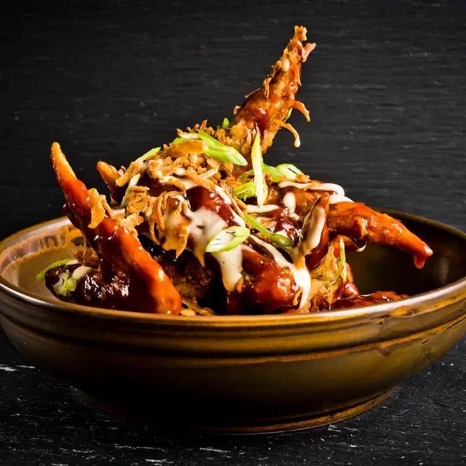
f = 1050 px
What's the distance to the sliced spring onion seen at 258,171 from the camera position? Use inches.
approximately 18.5 inches
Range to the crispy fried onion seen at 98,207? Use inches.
approximately 16.7 inches
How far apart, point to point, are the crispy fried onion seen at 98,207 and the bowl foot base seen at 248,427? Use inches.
approximately 4.3 inches
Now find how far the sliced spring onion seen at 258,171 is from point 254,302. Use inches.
approximately 2.6 inches
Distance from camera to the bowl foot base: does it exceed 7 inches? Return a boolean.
true
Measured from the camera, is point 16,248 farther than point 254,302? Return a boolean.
true
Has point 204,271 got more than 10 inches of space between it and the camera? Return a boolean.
true
